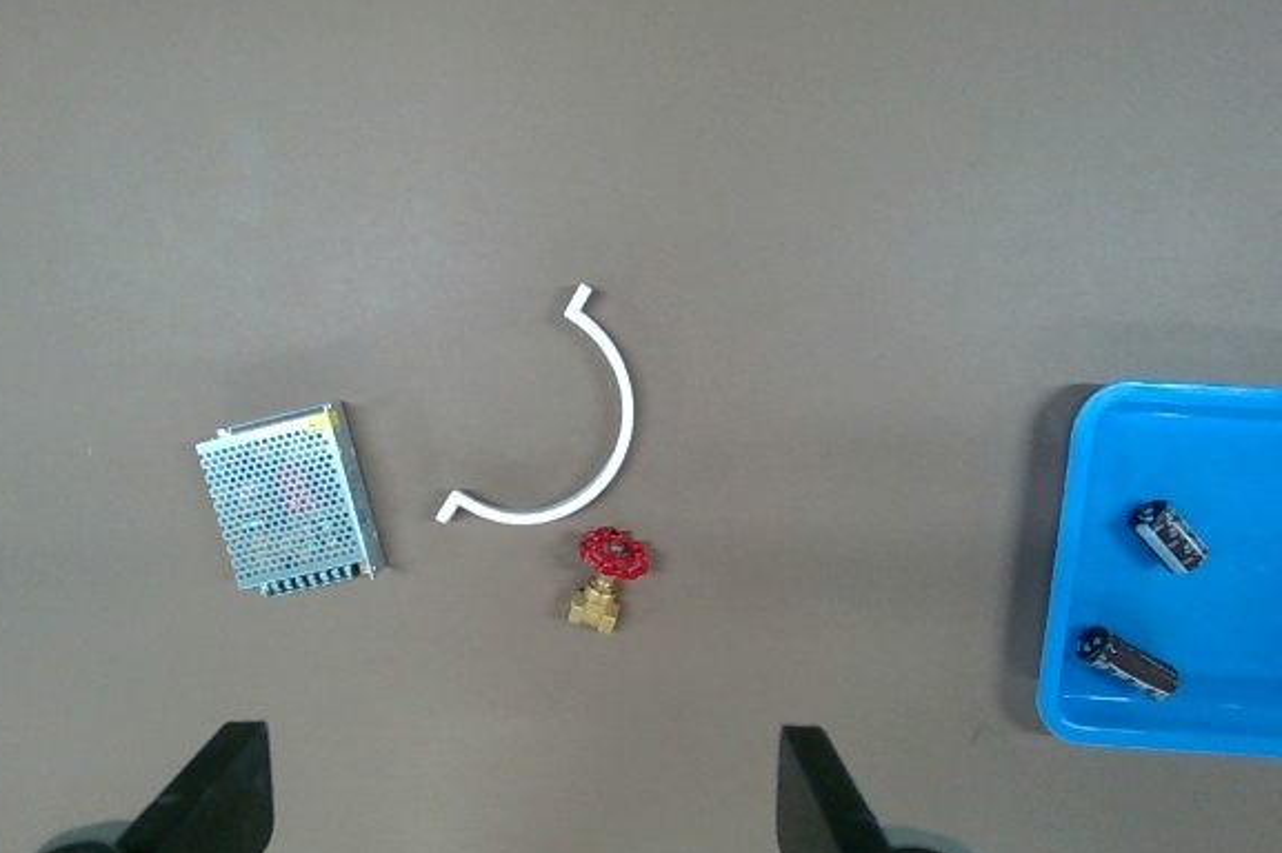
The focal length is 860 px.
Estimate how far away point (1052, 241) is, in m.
0.599
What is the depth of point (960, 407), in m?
0.618
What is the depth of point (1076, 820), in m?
0.657
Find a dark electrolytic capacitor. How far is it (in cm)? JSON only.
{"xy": [1100, 647], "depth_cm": 60.4}
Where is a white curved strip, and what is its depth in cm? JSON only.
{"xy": [574, 314], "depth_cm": 60.0}
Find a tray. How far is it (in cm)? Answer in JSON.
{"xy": [1189, 447], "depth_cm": 61.0}
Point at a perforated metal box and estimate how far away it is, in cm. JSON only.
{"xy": [283, 476], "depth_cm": 60.8}
